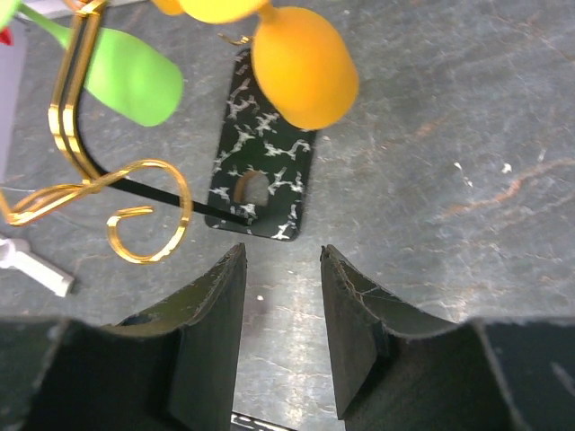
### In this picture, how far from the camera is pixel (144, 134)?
~58.6 cm.

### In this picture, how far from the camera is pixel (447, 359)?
~4.2 cm.

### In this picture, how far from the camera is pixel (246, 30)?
~53.1 cm.

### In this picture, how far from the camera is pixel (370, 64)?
~44.5 cm.

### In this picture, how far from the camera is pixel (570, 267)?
~33.6 cm.

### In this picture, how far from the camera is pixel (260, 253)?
~47.0 cm.

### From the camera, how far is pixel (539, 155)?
~35.9 cm.

